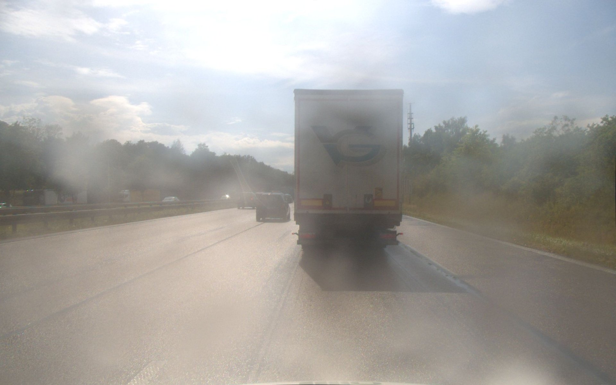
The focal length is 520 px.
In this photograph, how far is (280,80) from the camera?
1192cm

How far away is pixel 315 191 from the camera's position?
1213 centimetres

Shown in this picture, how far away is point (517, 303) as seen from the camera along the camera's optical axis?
7360 mm

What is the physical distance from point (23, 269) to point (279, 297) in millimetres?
5881

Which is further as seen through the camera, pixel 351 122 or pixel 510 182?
pixel 510 182

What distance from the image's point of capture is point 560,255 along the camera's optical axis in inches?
514

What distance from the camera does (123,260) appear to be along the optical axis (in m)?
11.4

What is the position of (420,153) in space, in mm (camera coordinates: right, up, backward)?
(2453, 786, -11877)

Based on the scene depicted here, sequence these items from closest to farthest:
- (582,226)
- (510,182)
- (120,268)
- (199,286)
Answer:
(199,286) < (120,268) < (582,226) < (510,182)

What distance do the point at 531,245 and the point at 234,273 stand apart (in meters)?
10.5

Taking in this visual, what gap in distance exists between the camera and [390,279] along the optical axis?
9334mm

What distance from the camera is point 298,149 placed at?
480 inches

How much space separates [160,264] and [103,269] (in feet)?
3.96

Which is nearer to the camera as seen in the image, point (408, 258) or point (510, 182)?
point (408, 258)

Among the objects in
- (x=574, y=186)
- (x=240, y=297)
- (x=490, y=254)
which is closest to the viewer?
(x=240, y=297)

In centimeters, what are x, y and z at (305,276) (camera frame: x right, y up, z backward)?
(-13, -152, -952)

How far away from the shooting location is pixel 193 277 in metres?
9.36

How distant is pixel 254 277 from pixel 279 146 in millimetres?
3387

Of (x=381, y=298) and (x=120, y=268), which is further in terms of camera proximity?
(x=120, y=268)

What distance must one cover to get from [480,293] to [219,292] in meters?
4.02

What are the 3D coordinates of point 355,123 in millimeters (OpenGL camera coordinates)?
(984, 1455, -12051)

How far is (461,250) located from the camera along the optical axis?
14.1 m

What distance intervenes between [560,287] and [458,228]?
15248mm
